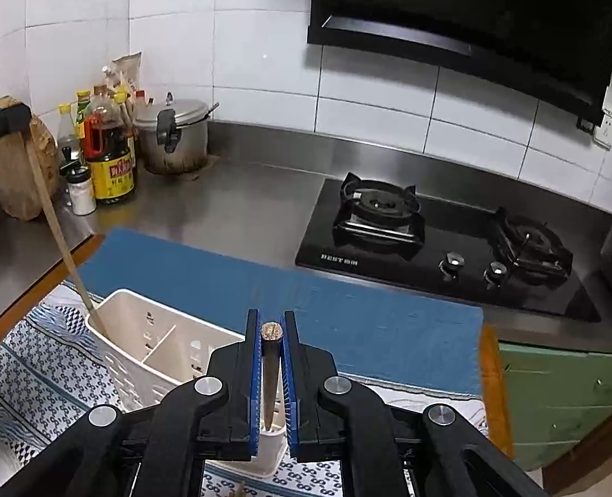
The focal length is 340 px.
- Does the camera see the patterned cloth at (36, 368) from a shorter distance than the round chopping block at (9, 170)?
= Yes.
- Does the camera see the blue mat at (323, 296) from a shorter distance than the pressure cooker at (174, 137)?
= Yes.
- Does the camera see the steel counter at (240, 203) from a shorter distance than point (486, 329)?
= No.
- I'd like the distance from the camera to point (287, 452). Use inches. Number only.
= 12.6
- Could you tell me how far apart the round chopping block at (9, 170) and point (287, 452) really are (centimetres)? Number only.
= 80.4
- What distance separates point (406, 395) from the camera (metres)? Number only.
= 0.393
